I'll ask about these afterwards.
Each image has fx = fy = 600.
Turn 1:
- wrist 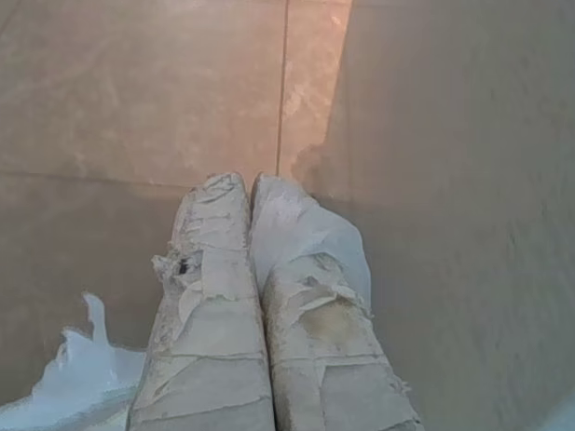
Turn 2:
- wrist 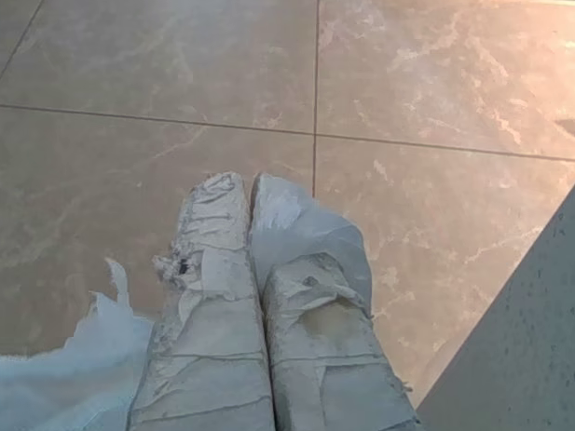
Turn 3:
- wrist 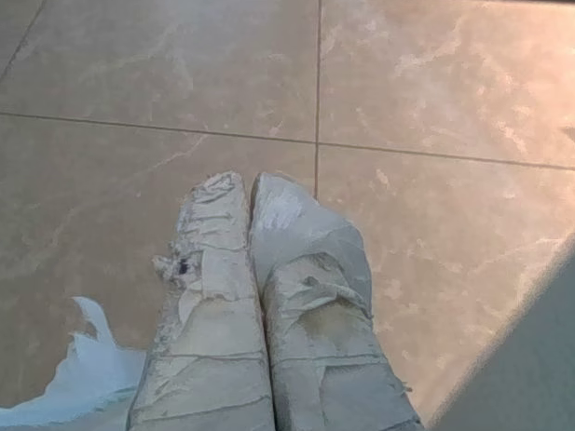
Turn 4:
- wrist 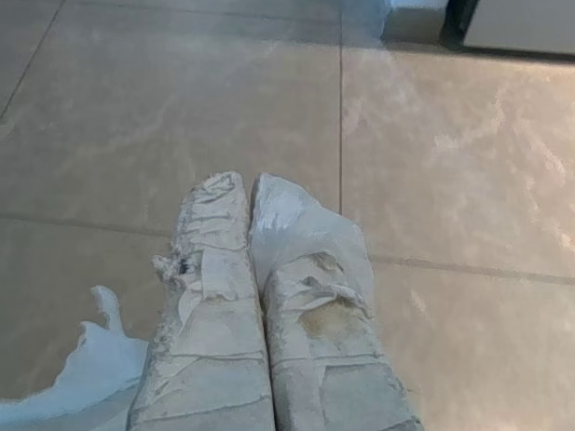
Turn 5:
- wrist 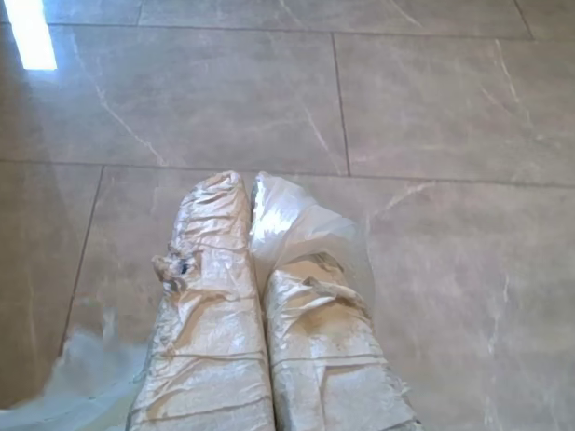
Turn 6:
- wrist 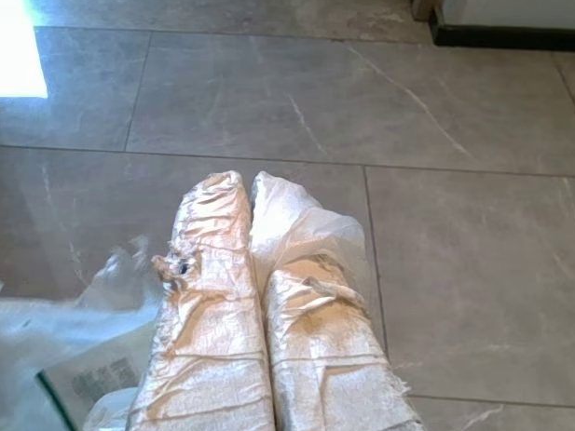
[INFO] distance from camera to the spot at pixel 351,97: 121.6 centimeters
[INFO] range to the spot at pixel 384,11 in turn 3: 142.2 centimeters
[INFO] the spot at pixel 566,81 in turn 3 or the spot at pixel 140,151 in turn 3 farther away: The spot at pixel 566,81 in turn 3
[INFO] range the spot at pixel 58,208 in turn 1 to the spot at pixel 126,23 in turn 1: 56.3 centimeters
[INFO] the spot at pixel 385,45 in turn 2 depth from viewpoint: 133.3 centimeters
